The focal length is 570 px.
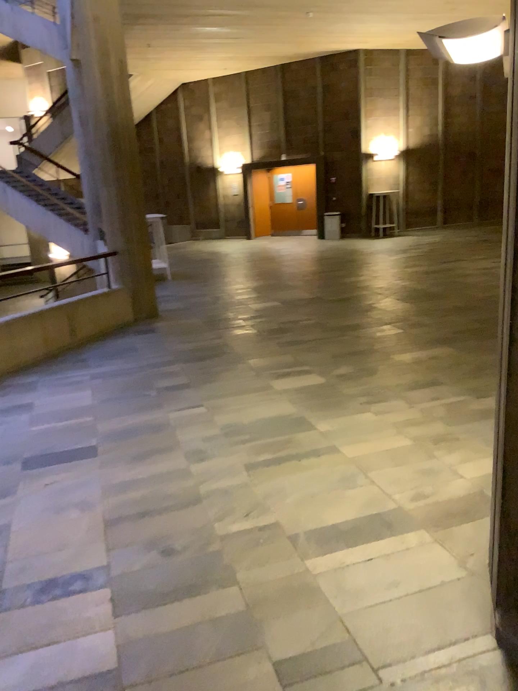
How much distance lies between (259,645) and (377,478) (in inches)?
51.5

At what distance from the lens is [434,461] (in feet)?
10.7

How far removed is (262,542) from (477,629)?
3.17 feet

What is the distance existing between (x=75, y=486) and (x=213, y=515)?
903 millimetres

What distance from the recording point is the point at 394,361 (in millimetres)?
4973

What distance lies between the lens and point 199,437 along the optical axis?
3.79m

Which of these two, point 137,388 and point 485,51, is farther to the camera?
point 137,388

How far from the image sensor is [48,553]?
8.71ft

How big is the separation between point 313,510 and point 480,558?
802mm

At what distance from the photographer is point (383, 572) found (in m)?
2.37

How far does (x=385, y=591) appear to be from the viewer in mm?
2258

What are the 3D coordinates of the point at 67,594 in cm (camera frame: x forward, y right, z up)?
(238, -79, -106)

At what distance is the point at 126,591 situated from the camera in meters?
2.36

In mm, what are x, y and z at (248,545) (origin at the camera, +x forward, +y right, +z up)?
(2617, -44, -946)

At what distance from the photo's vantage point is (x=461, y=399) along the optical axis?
4.12 metres

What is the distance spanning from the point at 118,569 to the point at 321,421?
5.96 ft

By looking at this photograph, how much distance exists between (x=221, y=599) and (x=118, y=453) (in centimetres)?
157

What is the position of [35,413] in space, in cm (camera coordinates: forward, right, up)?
(443, -172, -58)

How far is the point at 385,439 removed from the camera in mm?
3576
